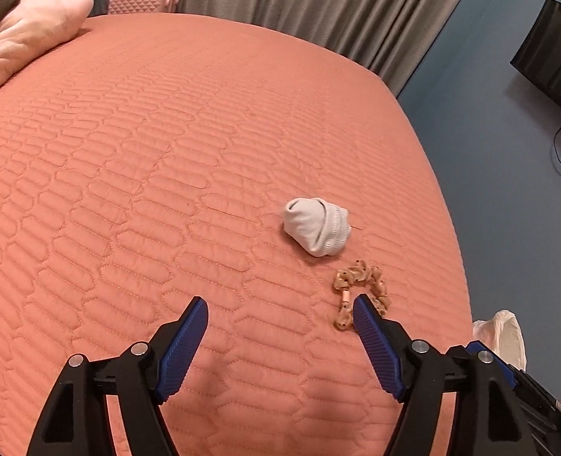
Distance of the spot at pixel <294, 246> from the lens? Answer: 24.4 cm or so.
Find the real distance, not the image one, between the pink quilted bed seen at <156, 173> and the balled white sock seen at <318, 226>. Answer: I get 17.8 cm.
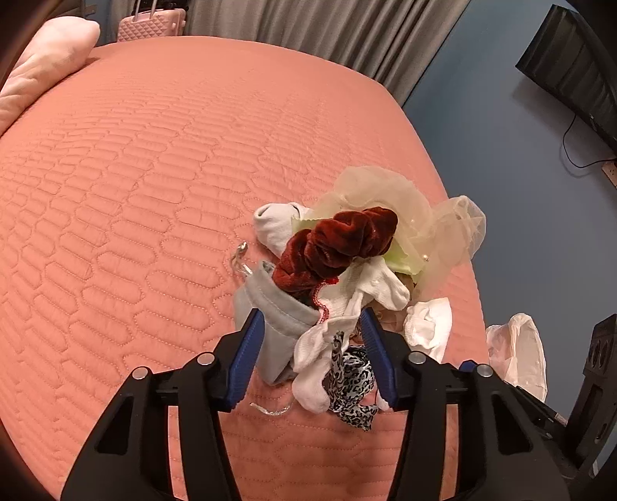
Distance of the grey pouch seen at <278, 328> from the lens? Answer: 14.2 cm or so.
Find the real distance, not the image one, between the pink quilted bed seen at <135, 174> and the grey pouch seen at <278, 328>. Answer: I get 23.6 cm.
